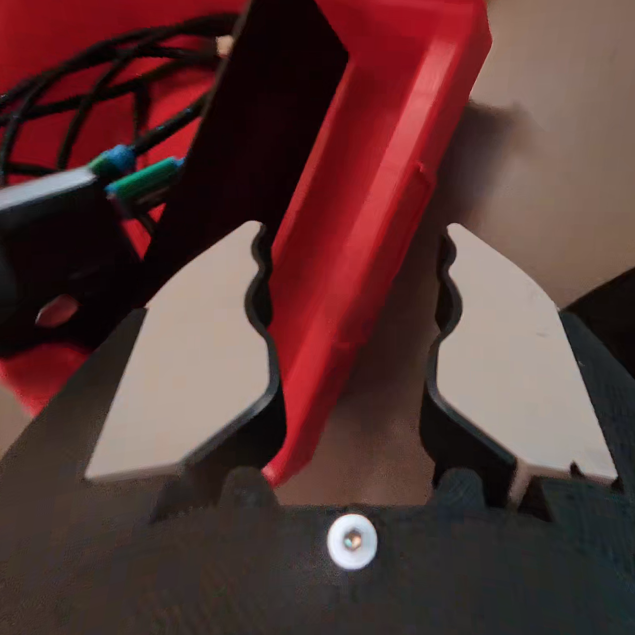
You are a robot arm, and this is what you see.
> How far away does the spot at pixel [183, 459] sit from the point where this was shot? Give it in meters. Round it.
0.07 meters
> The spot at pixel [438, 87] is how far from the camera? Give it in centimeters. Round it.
14 centimeters
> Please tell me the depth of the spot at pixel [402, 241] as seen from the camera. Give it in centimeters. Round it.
17 centimeters
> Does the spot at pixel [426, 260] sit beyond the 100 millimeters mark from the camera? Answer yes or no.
yes
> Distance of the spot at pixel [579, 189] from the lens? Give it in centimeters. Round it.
16 centimeters
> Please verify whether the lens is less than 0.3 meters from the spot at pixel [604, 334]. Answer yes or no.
yes
